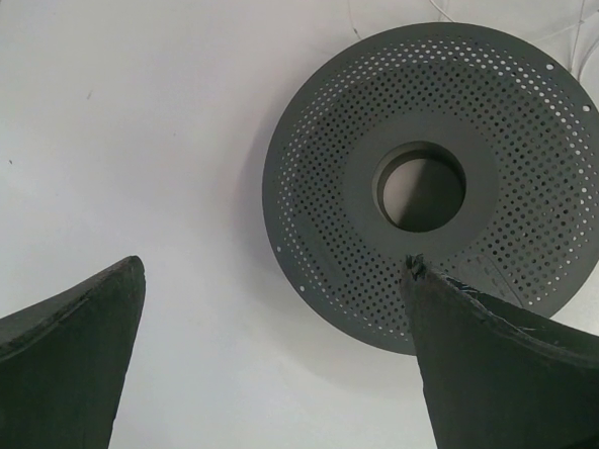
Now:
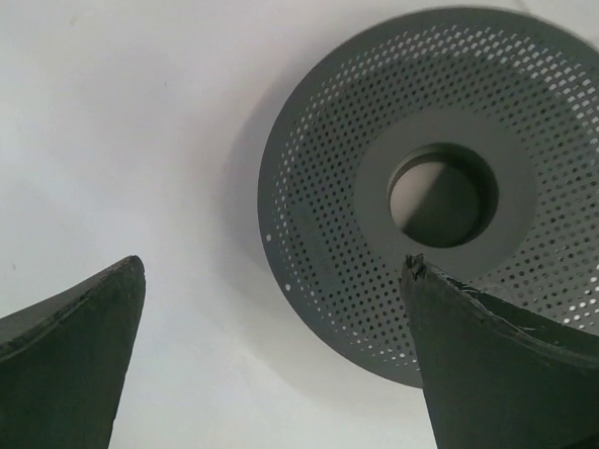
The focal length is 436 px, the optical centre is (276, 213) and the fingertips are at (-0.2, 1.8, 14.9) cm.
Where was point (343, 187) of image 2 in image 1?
[333, 195]
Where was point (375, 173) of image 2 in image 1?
[359, 178]
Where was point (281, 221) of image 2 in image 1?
[287, 233]
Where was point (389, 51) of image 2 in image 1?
[351, 74]
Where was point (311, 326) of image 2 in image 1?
[326, 317]
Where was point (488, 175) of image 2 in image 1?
[455, 162]
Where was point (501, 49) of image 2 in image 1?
[444, 54]
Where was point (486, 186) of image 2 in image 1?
[459, 172]
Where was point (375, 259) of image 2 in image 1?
[371, 251]
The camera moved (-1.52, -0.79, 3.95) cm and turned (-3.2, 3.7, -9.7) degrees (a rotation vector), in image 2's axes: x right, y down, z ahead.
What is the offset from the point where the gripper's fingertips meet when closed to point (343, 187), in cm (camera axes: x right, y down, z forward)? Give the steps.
In image 1: (333, 195)
Lens distortion: small
Corrected for the turn = (333, 195) rotated by (3.2, -3.7, 9.7) degrees = (309, 178)
Shift in x = 309 - 343 = -34 px
Pixels from centre = 309 - 276 = 33 px
Depth = (focal length * move right - pixels from centre * move ahead) / shift = (436 * (-1.52) - 33 * 3.95) / (-34) = (-662.72 - 130.35) / (-34) = -793.07 / (-34) = 23.3 cm
Right of the camera = (x - centre x) * depth / focal length = (343 - 276) * 23.3 / 436 = 3.6 cm
Down from the camera = (y - centre y) * depth / focal length = (187 - 213) * 23.3 / 436 = -1.4 cm
From the fingertips = (right, down, depth) - fingertips = (3.6, -1.4, 23.3) - (-0.2, 1.8, 14.9) = (3.8, -3.2, 8.4) cm
Between the fingers? no
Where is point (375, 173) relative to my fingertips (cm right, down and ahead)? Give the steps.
In image 1: (359, 178)
Lens distortion: small
Corrected for the turn = (359, 178) rotated by (3.2, -3.7, 9.7) degrees = (337, 166)
Shift in x = 337 - 375 = -38 px
Pixels from centre = 337 - 276 = 61 px
Depth = (focal length * move right - pixels from centre * move ahead) / shift = (436 * (-1.52) - 61 * 3.95) / (-38) = (-662.72 - 240.95) / (-38) = -903.67 / (-38) = 23.8 cm
Right of the camera = (x - centre x) * depth / focal length = (375 - 276) * 23.8 / 436 = 5.4 cm
Down from the camera = (y - centre y) * depth / focal length = (173 - 213) * 23.8 / 436 = -2.2 cm
From the fingertips = (right, down, depth) - fingertips = (5.4, -2.2, 23.8) - (-0.2, 1.8, 14.9) = (5.6, -4.0, 8.9) cm
Between the fingers? no
